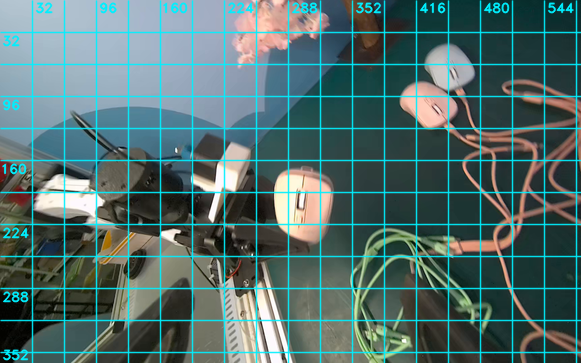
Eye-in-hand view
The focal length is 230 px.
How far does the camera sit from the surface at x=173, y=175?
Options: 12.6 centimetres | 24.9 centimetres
24.9 centimetres

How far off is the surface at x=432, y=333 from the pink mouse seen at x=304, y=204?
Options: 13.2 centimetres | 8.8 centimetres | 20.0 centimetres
13.2 centimetres

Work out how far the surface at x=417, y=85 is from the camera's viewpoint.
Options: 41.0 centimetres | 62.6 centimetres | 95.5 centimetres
41.0 centimetres

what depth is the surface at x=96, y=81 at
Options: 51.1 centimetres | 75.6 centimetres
51.1 centimetres

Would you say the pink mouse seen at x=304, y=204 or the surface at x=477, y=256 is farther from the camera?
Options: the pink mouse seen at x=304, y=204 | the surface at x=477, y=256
the surface at x=477, y=256

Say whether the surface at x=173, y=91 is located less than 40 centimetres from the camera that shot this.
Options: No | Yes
No

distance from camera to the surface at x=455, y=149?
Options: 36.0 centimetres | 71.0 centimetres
36.0 centimetres

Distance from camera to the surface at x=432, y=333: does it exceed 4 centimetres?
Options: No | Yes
Yes

